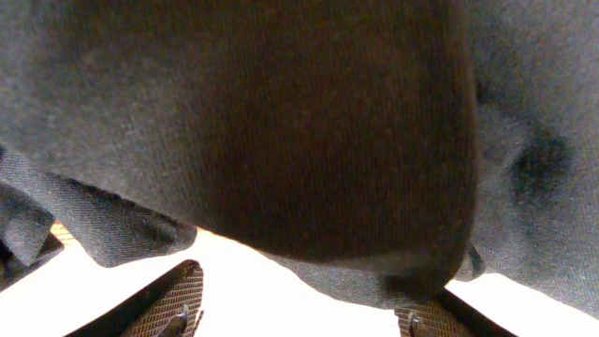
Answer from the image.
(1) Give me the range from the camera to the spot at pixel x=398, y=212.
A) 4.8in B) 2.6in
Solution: B) 2.6in
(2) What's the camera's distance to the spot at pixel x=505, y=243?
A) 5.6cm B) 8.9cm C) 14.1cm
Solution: B) 8.9cm
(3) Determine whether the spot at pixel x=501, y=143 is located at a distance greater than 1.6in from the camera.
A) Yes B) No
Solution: A) Yes
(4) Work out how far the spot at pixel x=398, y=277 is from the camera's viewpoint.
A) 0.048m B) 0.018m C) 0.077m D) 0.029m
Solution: C) 0.077m
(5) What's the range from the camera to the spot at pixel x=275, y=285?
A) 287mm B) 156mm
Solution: B) 156mm
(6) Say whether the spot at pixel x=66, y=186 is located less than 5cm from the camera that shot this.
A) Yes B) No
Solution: B) No
